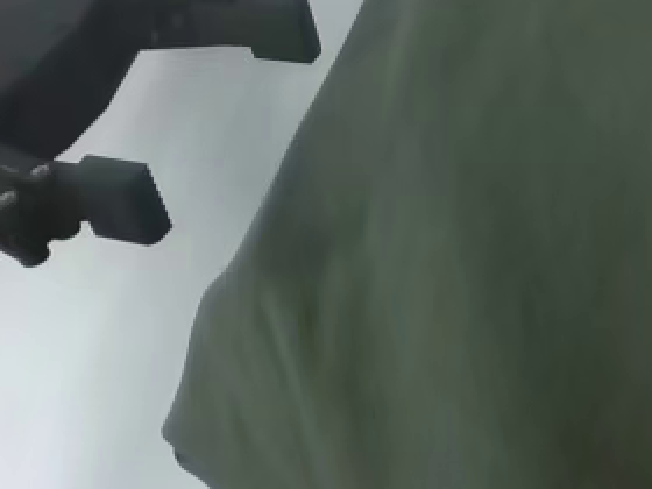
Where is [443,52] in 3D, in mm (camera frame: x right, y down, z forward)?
(31, -51, 379)

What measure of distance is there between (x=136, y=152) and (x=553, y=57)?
246mm

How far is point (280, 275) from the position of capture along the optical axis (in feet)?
1.211

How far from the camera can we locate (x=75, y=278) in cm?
56.1

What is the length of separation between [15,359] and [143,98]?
0.119 m

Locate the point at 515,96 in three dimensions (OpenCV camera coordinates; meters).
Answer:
(0.047, -0.037, 0.355)

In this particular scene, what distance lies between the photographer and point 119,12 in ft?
1.278

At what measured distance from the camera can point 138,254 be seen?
52.8 cm

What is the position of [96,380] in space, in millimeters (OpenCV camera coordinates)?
(-84, 50, 517)

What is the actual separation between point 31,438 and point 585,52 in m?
0.289

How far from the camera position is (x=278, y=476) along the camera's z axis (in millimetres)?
349

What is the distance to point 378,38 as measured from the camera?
404 millimetres

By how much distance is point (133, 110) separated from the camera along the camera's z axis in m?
0.579

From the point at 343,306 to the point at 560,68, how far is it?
0.260 ft

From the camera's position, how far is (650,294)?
0.300 meters

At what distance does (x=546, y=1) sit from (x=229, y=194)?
6.33 inches

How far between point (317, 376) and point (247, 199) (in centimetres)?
14.8

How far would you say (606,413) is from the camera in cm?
29.1
